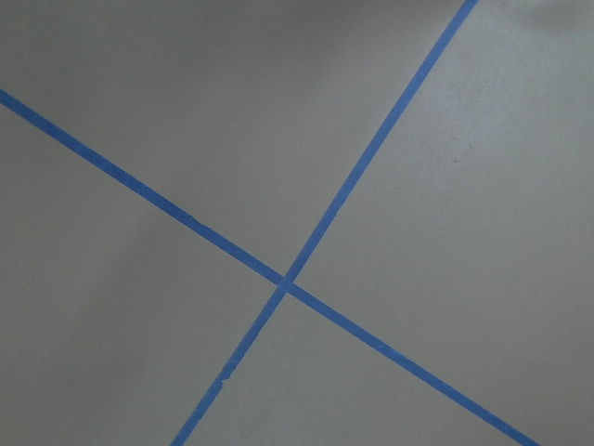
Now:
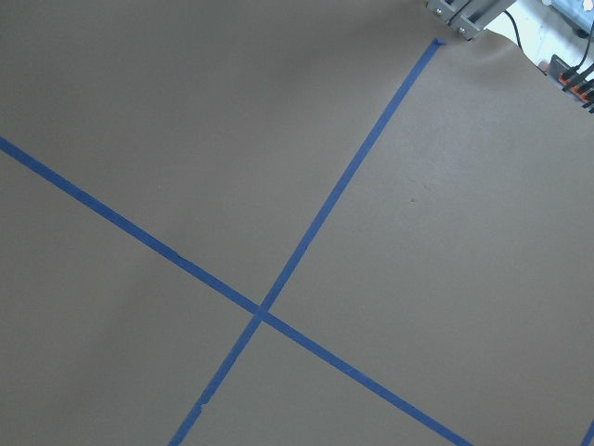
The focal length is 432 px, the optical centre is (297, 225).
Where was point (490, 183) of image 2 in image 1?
[544, 142]
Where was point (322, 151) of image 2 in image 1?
[355, 105]
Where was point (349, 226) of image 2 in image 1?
[383, 189]
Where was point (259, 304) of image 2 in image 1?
[283, 274]
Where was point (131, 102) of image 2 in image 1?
[141, 49]
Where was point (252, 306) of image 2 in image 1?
[275, 276]
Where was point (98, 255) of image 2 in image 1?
[109, 219]
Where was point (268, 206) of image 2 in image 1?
[294, 167]
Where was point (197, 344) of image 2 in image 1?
[216, 316]
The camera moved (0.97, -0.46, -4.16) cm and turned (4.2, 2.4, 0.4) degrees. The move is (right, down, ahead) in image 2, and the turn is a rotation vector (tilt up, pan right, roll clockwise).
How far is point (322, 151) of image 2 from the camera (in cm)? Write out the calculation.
In image 1: (355, 105)
Lens distortion: small
Without the rotation = (355, 105) rotated by (-4.2, -2.4, -0.4) degrees = (335, 139)
Parallax in x = 335 - 322 = 13 px
Pixels from centre = 335 - 297 = 38 px
Depth = (focal length * move right - pixels from centre * move ahead) / parallax = (432 * 0.97 - 38 * (-4.16)) / 13 = (419.04 - (-158.08)) / 13 = 577.12 / 13 = 44.4 cm
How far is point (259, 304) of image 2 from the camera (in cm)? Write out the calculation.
In image 1: (283, 274)
Lens distortion: small
Without the rotation = (283, 274) rotated by (-4.2, -2.4, -0.4) degrees = (265, 307)
Parallax in x = 265 - 259 = 6 px, too small to triangulate
Depth ~ 43.0 cm
